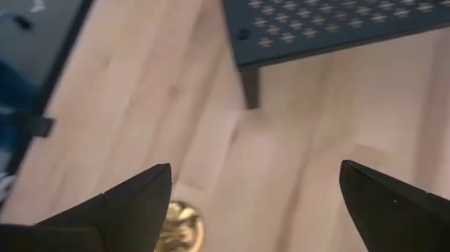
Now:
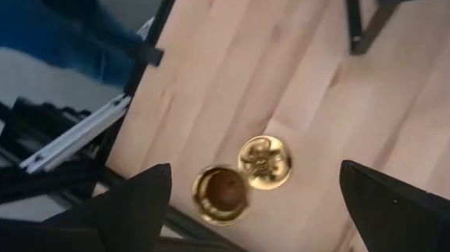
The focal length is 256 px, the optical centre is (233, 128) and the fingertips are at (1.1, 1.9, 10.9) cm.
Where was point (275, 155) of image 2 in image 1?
[181, 225]
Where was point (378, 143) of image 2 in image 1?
[284, 193]
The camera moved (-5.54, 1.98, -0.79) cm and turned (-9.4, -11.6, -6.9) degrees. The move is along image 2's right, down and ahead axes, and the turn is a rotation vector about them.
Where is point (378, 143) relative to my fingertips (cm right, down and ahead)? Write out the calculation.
In image 1: (284, 193)
Lens distortion: small
Without the rotation = (284, 193) rotated by (9.4, 11.6, 6.9) degrees = (332, 161)
Disparity in x = 332 - 378 = -46 px
Pixels from centre = 332 - 233 = 99 px
Depth = (focal length * move right - pixels from centre * move ahead) / disparity = (256 * (-5.54) - 99 * (-0.79)) / (-46) = (-1418.24 - (-78.21)) / (-46) = -1340.03 / (-46) = 29.1 cm
Right of the camera = (x - centre x) * depth / focal length = (378 - 233) * 29.1 / 256 = 16.5 cm
Down from the camera = (y - centre y) * depth / focal length = (143 - 128) * 29.1 / 256 = 1.7 cm
Offset = (right, down, depth) - fingertips = (16.5, 1.7, 29.1) - (1.1, 1.9, 10.9) = (15.4, -0.2, 18.2) cm
Would closing now pinch that exact spot? no
